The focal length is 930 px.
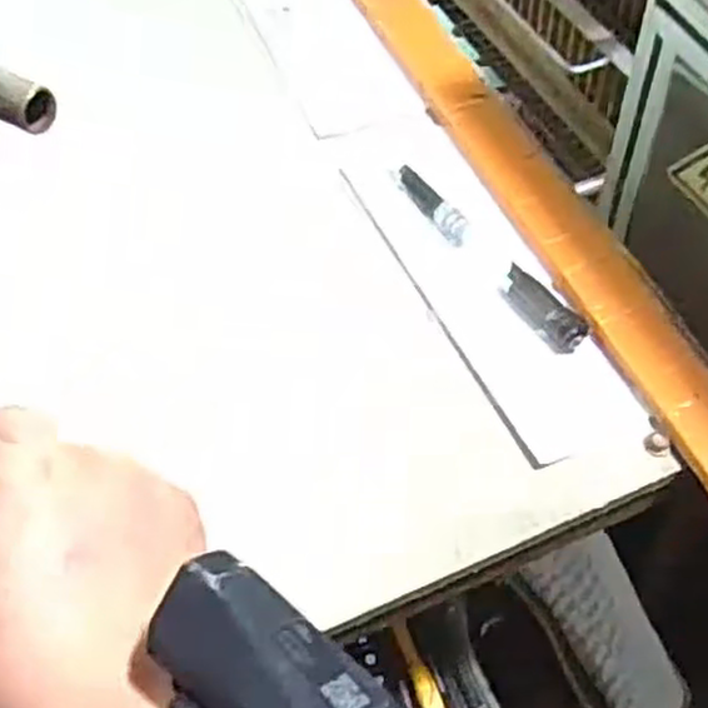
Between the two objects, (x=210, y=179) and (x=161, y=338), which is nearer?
(x=161, y=338)

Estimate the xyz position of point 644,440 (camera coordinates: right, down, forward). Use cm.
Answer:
(12.3, 3.7, 38.2)

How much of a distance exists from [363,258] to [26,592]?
0.23 meters

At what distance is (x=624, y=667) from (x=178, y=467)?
0.954ft

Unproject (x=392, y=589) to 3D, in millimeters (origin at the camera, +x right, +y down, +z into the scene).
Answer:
(15, 91, 357)

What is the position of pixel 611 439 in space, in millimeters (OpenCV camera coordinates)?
(109, 36, 385)

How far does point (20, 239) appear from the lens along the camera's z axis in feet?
1.46

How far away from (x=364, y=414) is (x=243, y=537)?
0.246ft

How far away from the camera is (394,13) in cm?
56.4

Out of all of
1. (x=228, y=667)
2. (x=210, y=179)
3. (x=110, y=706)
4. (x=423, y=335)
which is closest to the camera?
(x=228, y=667)

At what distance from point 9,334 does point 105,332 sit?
39mm

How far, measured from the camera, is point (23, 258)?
0.44 m

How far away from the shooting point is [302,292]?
0.45 meters

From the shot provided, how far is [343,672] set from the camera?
0.25 meters

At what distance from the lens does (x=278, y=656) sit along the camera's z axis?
24.4 cm

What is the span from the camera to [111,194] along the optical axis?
0.48 m

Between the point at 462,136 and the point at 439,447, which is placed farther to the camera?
the point at 462,136

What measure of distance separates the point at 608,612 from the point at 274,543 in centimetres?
26.1

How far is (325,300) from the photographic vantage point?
1.473 feet

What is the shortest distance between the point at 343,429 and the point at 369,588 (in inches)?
3.02

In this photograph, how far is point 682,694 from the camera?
0.47m

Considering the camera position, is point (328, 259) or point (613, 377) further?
point (328, 259)

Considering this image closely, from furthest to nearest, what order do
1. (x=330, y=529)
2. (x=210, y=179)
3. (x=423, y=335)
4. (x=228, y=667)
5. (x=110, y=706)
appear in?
(x=210, y=179)
(x=423, y=335)
(x=330, y=529)
(x=110, y=706)
(x=228, y=667)
